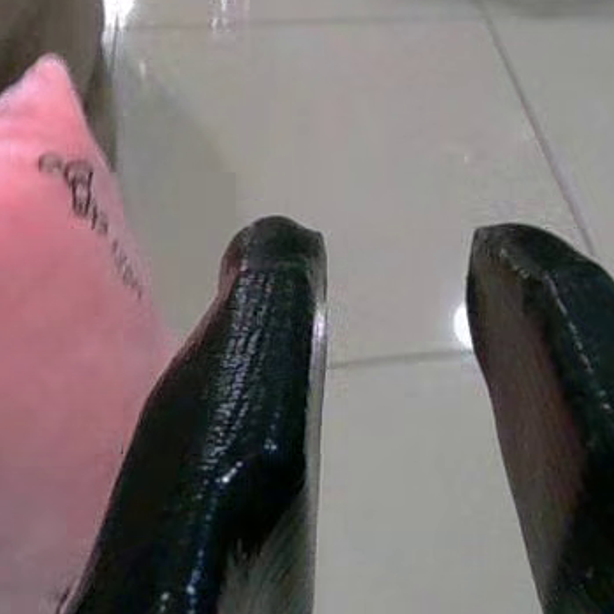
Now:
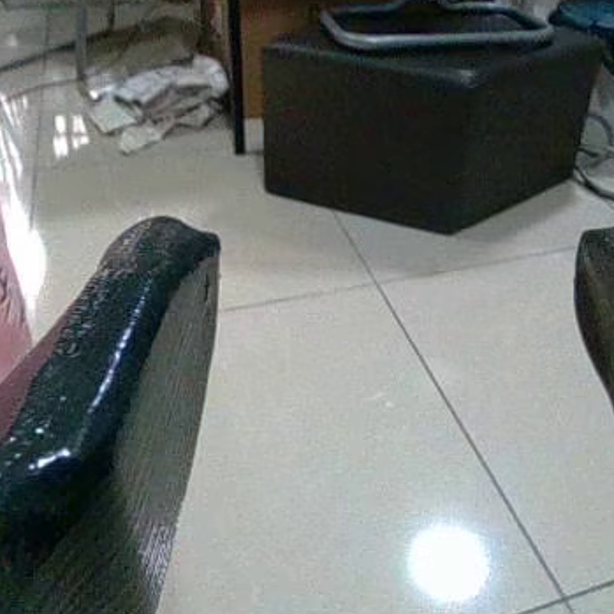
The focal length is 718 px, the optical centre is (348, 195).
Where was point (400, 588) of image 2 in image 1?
hidden
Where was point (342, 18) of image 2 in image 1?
out of view
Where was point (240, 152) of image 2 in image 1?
out of view
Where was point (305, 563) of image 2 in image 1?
[378, 267]
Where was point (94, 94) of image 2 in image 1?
out of view
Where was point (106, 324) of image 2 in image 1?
on the gripper
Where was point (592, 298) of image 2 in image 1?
on the gripper
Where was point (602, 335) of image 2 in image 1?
on the gripper
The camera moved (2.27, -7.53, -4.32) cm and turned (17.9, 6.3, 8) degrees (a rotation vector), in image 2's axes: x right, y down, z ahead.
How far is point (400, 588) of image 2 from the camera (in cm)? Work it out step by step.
Same point in image 1: hidden, so can't triangulate
Depth ≈ 72.0 cm
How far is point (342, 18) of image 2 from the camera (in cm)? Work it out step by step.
Same point in image 1: out of view, so can't triangulate
Depth ≈ 123.6 cm
